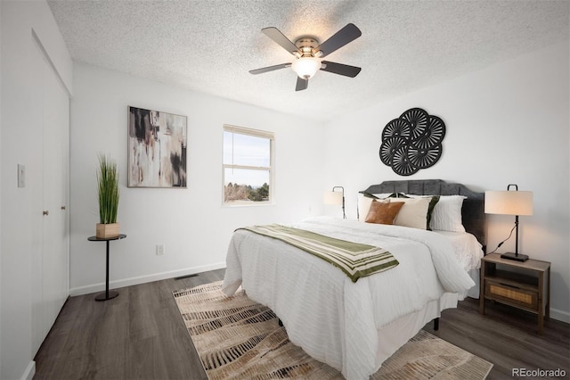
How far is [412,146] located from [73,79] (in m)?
4.22

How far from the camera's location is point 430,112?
3.28 metres

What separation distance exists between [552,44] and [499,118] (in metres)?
0.72

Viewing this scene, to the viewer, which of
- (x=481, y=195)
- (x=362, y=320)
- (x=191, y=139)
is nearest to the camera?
(x=362, y=320)

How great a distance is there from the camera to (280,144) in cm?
442

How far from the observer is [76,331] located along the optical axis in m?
1.99

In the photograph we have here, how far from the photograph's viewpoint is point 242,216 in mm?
3949

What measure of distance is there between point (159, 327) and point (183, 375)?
661mm

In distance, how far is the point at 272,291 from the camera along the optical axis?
194 cm

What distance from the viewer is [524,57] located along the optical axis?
250 cm

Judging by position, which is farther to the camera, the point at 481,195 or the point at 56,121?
the point at 481,195

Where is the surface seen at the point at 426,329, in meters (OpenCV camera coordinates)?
(1.17, 1.15, 2.03)

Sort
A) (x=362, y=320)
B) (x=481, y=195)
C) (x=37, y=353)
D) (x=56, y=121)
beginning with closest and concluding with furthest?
(x=362, y=320) < (x=37, y=353) < (x=56, y=121) < (x=481, y=195)

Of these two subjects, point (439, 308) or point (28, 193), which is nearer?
point (28, 193)

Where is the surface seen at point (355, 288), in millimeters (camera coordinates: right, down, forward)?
(396, 550, 1371)

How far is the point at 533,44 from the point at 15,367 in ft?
15.0

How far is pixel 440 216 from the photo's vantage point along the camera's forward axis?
9.21 ft

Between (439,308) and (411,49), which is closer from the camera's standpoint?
(439,308)

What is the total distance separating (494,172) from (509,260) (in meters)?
0.97

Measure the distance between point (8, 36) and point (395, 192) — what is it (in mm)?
3897

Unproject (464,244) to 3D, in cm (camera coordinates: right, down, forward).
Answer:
(184, 56, 251)

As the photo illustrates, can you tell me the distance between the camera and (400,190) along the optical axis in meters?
3.49

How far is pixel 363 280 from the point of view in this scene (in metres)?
1.43
